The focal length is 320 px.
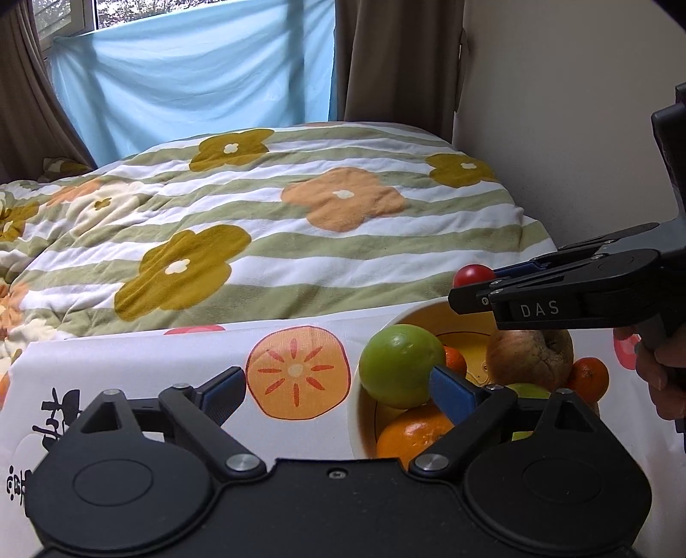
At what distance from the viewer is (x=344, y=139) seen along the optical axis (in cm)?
92.9

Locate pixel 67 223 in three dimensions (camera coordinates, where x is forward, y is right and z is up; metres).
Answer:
(0.670, -0.792, 0.218)

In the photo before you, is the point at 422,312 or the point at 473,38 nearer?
the point at 422,312

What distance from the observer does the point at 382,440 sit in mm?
170

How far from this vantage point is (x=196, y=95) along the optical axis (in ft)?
3.505

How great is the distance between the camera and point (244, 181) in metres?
0.772

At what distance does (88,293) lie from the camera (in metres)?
0.528

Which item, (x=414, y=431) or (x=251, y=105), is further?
(x=251, y=105)

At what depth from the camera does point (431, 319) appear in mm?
245

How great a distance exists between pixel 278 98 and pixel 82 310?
3.788 feet

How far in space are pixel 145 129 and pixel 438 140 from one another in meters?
1.247

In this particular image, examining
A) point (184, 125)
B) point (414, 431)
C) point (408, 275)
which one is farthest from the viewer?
point (184, 125)

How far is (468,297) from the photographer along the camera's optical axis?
0.599ft

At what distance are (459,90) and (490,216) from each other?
2.523 feet

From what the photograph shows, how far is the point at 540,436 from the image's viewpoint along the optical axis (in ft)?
0.206

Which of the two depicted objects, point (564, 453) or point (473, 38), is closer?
point (564, 453)

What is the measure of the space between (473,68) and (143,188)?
4.069ft

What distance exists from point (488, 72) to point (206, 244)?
3.609 ft

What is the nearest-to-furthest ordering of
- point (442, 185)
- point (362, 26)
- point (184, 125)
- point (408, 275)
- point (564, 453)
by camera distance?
point (564, 453)
point (408, 275)
point (442, 185)
point (362, 26)
point (184, 125)

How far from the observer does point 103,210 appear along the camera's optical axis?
700 mm

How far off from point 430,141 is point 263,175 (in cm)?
61.4

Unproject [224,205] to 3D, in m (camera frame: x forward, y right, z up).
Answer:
(0.696, -0.266, 0.215)

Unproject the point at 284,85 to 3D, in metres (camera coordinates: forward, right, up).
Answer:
(1.146, -0.228, 0.913)
